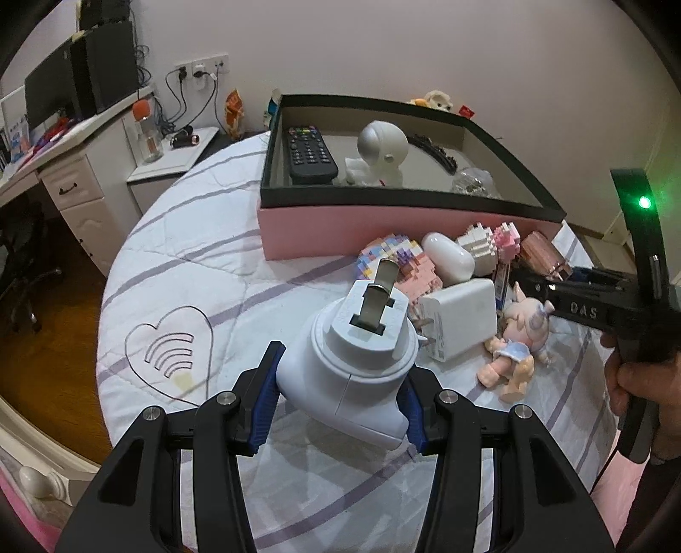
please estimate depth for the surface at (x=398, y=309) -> 8.7 cm
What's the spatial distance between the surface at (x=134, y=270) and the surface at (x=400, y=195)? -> 20.3 cm
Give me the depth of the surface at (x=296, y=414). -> 12.2 cm
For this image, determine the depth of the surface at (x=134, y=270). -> 16.2 cm
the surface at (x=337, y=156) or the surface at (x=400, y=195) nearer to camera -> the surface at (x=400, y=195)
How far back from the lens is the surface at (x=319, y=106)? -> 29.1 cm
